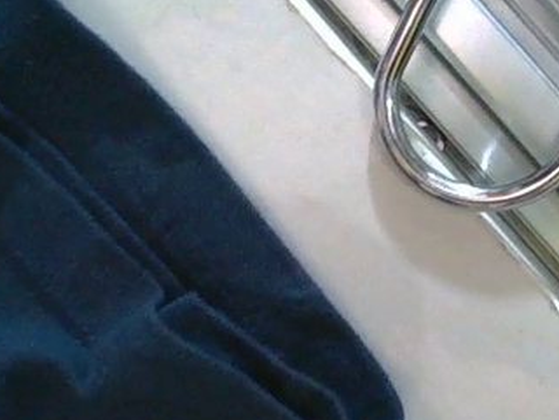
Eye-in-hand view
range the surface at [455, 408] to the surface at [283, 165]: 6.2 cm
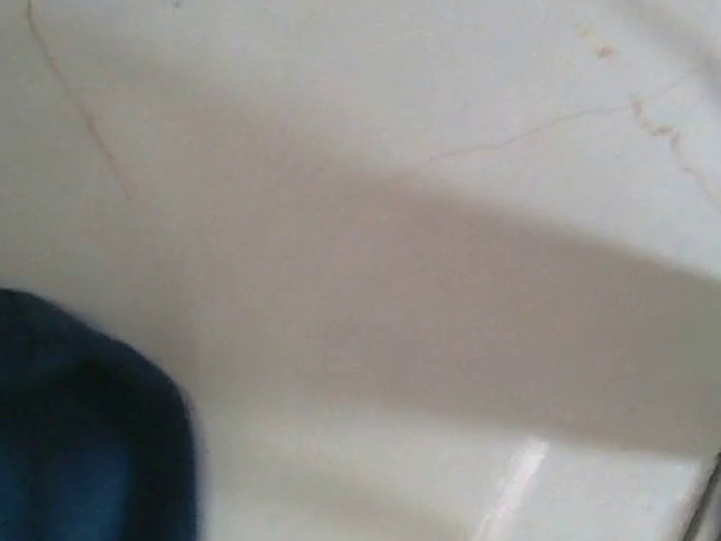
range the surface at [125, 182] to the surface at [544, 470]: 16.2 cm
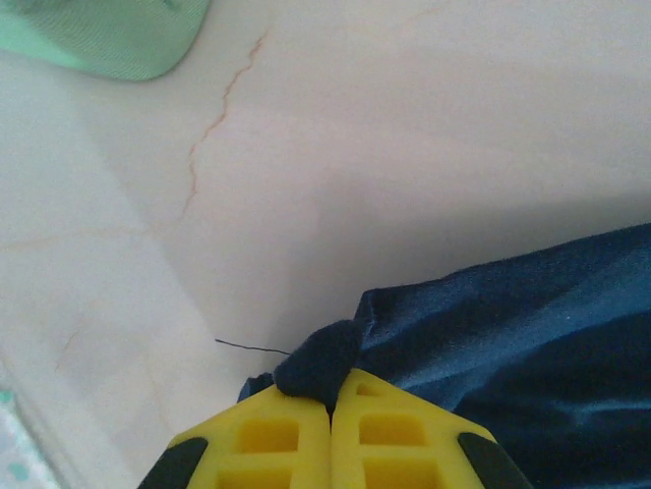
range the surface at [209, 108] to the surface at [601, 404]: 23.7 cm
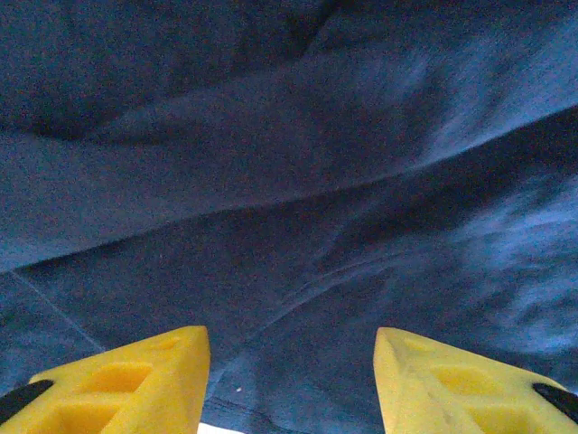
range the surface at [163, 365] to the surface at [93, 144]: 11.8 cm
